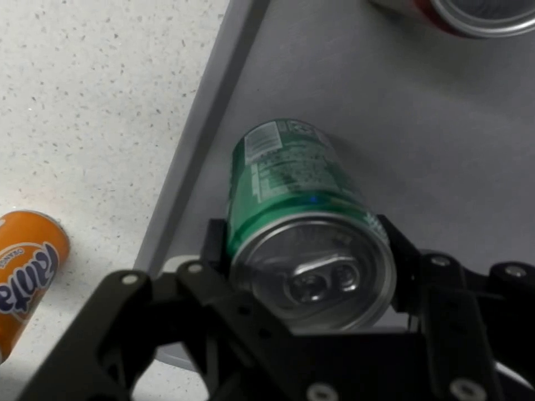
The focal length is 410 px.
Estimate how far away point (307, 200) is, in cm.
13.4
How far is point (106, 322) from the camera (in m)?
0.097
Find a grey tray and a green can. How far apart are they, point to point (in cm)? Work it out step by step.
Grey tray: pixel (441, 109), depth ≈ 24.5 cm
Green can: pixel (307, 241), depth ≈ 13.2 cm
Difference across the image ≈ 12.4 cm
Depth difference = 24.5 − 13.2 = 11.3 cm
Straight-line distance = √(difference across the image² + depth difference²) = √(12.4² + 11.3²) = 16.8 cm
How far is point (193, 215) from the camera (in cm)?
29.4
